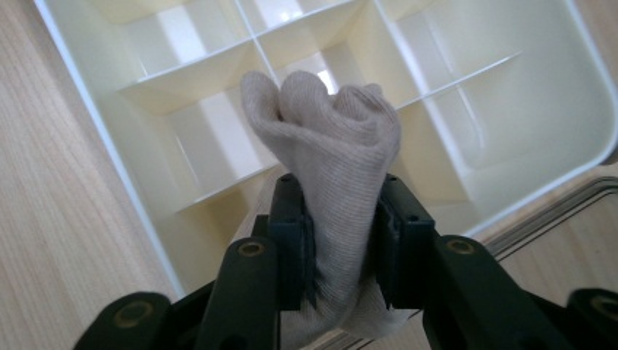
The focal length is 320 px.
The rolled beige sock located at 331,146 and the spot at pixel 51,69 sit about 18.4 centimetres from each other.
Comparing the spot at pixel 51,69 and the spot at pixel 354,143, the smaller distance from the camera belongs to the spot at pixel 354,143.
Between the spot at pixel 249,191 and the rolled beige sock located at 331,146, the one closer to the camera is the rolled beige sock located at 331,146.
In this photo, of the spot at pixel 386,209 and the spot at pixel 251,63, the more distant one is the spot at pixel 251,63.
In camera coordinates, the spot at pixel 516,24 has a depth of 16.4 centimetres.
